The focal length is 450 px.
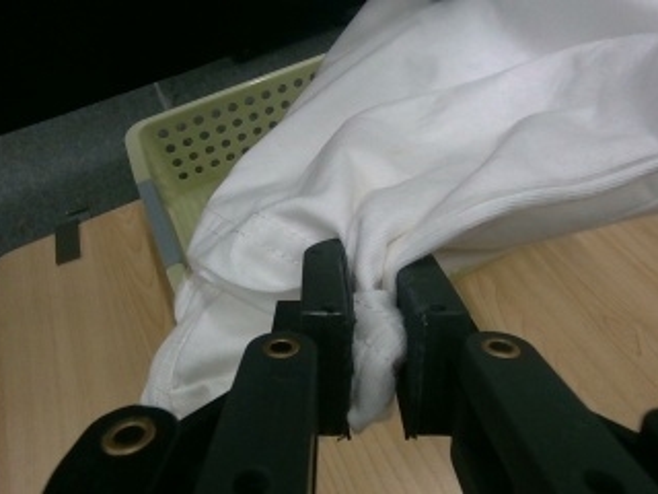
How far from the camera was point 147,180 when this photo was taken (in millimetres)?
307

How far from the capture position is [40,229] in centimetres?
120.9

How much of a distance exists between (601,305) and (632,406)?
0.070 m

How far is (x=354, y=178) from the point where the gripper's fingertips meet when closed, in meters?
0.025

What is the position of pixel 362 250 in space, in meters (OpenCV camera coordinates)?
(0.007, 0.001, 0.098)

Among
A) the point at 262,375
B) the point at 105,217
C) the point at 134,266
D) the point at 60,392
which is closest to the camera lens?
the point at 262,375

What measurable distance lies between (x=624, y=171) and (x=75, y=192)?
1434 millimetres

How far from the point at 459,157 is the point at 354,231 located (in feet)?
0.115

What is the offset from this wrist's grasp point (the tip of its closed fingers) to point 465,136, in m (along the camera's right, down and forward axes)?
(0.029, -0.036, 0.007)

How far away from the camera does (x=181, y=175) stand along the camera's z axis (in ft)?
1.281

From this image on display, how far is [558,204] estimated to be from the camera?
0.318 ft

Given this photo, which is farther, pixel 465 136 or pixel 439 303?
pixel 465 136

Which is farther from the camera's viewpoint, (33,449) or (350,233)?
(33,449)

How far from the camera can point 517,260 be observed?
34.5 cm

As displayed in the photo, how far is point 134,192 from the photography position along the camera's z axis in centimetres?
126.3

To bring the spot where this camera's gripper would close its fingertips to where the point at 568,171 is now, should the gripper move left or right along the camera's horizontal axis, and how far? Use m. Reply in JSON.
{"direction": "right", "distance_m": 0.043}

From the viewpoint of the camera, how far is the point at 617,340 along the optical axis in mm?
304

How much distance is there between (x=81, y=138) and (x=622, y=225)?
150.7 centimetres

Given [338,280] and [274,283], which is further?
[274,283]

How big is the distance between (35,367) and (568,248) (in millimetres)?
412

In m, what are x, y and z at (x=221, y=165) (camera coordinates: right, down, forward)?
(-0.097, -0.073, 0.400)

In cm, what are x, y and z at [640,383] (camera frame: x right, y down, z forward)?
(20.0, 8.8, 28.7)

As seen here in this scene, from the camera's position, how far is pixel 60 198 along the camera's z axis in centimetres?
126.9

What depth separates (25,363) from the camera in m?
0.326

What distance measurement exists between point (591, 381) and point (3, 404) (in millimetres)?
401

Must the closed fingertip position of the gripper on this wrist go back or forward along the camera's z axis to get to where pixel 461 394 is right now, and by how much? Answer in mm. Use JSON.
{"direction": "back", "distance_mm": 41}

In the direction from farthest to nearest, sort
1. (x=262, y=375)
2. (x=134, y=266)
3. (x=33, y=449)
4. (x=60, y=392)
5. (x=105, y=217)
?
(x=105, y=217)
(x=134, y=266)
(x=60, y=392)
(x=33, y=449)
(x=262, y=375)
